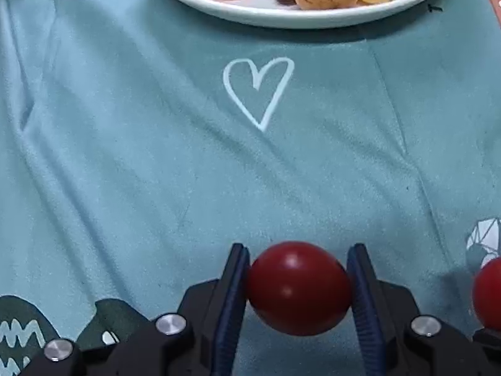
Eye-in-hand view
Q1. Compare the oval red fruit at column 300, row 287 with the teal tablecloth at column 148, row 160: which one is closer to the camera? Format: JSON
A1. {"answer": "oval red fruit"}

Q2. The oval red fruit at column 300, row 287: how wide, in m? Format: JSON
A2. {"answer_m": 0.029}

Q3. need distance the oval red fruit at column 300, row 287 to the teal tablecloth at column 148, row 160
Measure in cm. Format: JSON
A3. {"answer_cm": 13.3}

